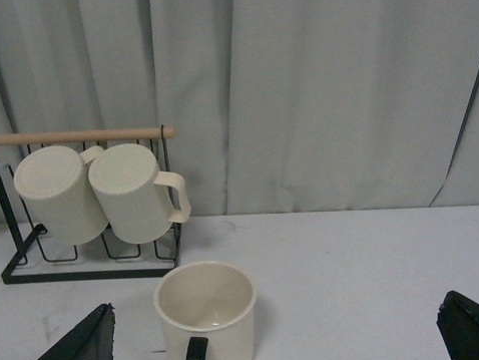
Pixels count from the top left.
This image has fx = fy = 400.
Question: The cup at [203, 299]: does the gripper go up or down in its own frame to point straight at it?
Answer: To aim directly at the cup at [203, 299], the end effector must shift, in its own frame, down.

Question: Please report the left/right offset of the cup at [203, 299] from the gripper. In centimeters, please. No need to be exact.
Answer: The side-to-side move that centers the gripper on the cup at [203, 299] is 3 cm to the left.

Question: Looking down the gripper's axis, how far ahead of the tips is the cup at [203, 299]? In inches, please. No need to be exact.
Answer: The approach-axis offset between the TCP and the cup at [203, 299] is 10 in.

